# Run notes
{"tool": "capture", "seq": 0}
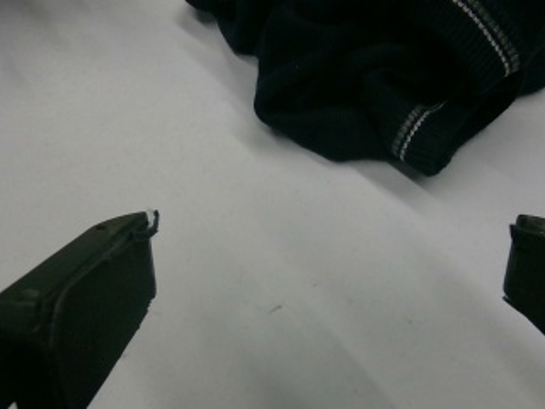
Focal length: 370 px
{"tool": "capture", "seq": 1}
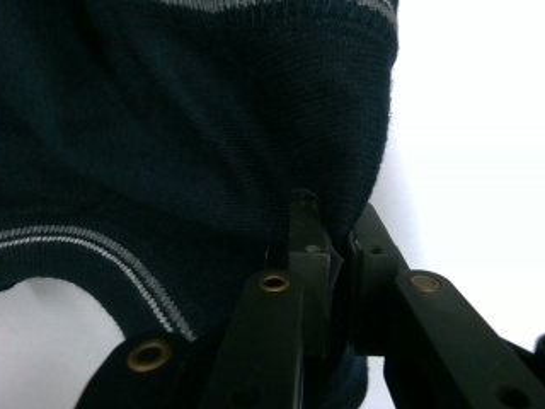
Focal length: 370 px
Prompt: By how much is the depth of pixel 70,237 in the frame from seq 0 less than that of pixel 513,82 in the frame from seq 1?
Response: 3.5 inches

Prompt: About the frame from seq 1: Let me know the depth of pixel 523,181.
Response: Approximately 10.2 inches

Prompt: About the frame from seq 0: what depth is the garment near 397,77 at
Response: Approximately 6.9 inches

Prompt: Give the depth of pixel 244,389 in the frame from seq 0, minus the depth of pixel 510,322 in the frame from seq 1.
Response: -5.1 inches

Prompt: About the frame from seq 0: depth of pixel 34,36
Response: Approximately 10.3 inches

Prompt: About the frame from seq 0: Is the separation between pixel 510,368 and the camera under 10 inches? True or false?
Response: True

